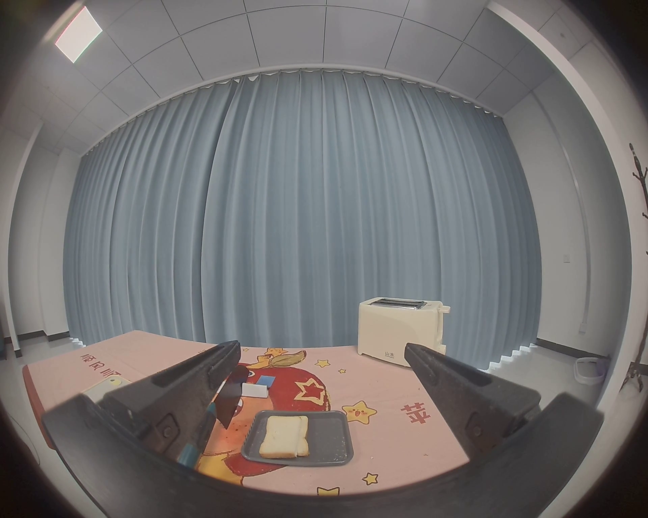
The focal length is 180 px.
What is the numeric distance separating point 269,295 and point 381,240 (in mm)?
777

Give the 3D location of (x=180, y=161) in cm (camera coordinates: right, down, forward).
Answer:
(-114.5, -78.2, 103.6)

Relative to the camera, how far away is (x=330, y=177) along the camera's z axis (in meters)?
1.084

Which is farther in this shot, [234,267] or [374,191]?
[374,191]

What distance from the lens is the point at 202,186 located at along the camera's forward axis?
1023 millimetres

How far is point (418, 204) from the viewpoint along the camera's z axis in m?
1.105

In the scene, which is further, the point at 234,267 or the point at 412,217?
the point at 412,217

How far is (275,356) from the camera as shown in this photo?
19.19 inches

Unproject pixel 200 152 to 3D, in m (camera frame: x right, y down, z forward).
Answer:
(-0.940, -0.818, 1.042)

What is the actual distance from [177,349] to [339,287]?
0.861 metres

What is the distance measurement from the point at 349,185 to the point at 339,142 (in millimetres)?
350

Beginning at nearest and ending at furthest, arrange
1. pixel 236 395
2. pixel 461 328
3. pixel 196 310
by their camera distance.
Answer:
pixel 236 395, pixel 196 310, pixel 461 328

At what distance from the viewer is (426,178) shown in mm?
1119

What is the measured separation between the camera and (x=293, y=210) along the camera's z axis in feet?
3.484

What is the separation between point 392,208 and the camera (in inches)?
43.25

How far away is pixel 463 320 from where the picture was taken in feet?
3.558

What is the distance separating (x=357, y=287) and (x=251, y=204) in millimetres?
860

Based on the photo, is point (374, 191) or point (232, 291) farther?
point (374, 191)

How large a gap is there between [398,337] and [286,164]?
1.163m

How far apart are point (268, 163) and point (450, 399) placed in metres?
1.304

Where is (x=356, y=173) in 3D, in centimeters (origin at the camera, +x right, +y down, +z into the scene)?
(21.7, -56.6, 108.1)

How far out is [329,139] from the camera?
110.1 cm

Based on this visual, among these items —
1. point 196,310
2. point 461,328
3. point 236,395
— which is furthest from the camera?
point 461,328
